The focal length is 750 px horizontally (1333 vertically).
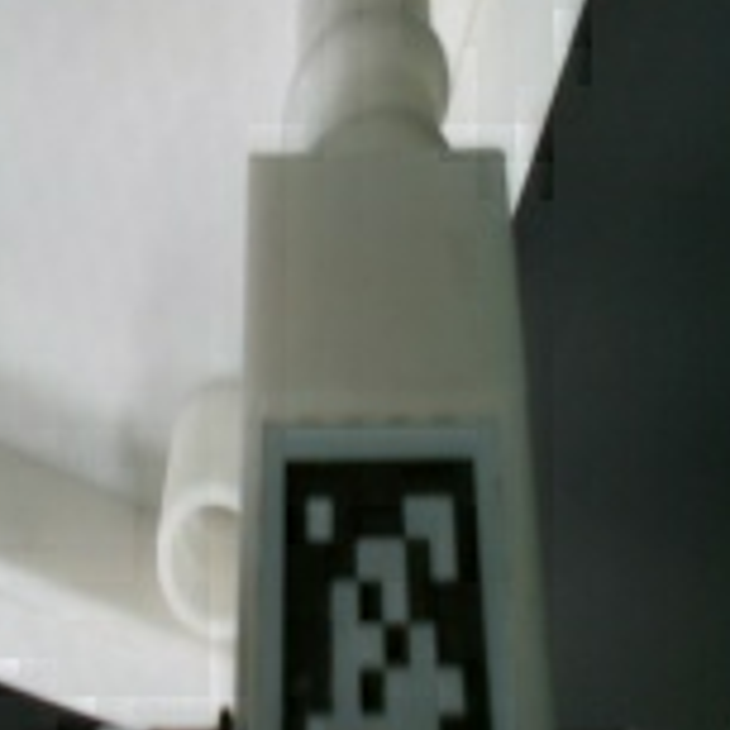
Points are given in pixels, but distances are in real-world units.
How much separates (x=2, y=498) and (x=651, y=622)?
0.684ft

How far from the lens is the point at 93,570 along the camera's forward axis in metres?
0.208

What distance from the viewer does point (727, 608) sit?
26.2 centimetres

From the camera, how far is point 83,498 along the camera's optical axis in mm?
219

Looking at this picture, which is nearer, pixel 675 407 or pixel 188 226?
pixel 188 226

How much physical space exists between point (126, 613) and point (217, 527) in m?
0.028

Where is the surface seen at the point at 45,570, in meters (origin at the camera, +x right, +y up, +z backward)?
(-0.087, -0.032, -0.203)

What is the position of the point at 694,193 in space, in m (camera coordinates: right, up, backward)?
(0.088, 0.026, -0.206)

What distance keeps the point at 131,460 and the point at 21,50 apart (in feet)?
0.242

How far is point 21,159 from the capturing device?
0.618ft

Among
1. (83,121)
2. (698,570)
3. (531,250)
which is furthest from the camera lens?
(698,570)

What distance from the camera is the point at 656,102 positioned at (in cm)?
19.7

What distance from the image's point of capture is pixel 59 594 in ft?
0.668

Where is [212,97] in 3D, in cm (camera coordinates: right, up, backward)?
(-3.8, 3.7, -18.6)

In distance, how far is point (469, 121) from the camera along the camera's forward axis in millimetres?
169

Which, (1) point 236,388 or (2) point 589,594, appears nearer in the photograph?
(1) point 236,388

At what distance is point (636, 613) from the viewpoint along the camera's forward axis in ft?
0.854

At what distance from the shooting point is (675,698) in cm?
27.6

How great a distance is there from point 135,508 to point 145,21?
0.086 meters

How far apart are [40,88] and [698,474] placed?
0.201 meters

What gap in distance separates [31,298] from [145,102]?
48 mm

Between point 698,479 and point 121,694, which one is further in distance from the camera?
point 698,479

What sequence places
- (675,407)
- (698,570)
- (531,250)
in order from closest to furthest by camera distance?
(531,250) → (675,407) → (698,570)
